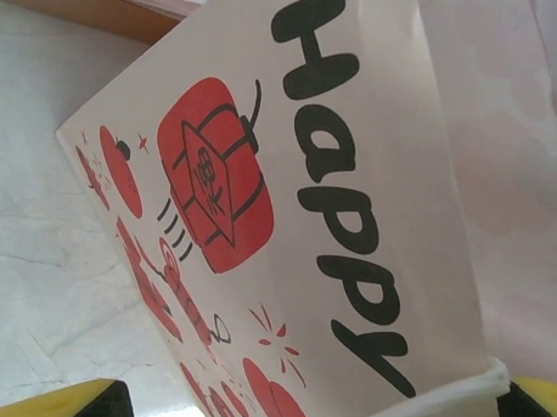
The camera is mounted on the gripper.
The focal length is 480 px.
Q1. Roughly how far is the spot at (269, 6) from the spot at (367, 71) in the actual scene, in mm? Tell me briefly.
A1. Around 26 millimetres, point to point.

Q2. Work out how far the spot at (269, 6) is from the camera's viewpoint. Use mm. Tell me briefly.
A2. Roughly 88 millimetres.

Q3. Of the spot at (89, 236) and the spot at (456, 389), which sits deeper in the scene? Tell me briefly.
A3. The spot at (89, 236) is further away.

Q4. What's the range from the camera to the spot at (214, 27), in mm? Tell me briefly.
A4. The spot at (214, 27) sits about 103 millimetres away.

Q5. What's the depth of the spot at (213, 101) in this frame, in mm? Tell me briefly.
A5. It's roughly 113 millimetres from the lens.

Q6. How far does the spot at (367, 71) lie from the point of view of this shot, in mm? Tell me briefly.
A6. About 74 millimetres from the camera.

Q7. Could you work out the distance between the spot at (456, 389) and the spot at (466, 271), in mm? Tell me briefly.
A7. The distance is about 19 millimetres.

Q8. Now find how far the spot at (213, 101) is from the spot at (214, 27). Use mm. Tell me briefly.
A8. approx 17 millimetres

